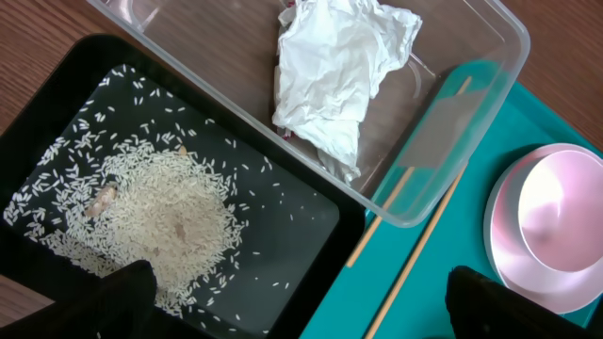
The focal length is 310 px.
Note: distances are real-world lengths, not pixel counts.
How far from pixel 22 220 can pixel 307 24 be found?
11.18 inches

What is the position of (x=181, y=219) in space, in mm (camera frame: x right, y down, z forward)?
(-109, 44, 270)

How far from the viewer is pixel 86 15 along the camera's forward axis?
26.2 centimetres

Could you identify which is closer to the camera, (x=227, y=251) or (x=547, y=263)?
(x=227, y=251)

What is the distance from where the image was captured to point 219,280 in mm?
278

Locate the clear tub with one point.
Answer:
[490,38]

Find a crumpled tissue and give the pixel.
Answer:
(335, 76)

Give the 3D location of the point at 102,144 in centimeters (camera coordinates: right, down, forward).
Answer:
(-17.3, -2.2, 25.9)

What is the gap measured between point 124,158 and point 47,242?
92mm

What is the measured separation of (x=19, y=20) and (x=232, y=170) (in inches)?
8.42

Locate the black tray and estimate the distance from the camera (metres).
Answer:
(282, 226), 0.289 metres

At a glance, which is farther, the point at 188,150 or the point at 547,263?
the point at 547,263

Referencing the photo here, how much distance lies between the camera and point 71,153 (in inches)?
10.01

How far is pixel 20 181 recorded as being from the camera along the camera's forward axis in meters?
0.245

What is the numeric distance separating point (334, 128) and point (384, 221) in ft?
0.417

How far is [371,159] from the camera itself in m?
0.308

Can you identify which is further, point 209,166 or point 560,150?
point 560,150

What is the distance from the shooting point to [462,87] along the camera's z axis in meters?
0.280

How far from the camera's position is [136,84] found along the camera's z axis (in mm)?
265

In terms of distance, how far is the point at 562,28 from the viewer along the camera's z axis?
357mm
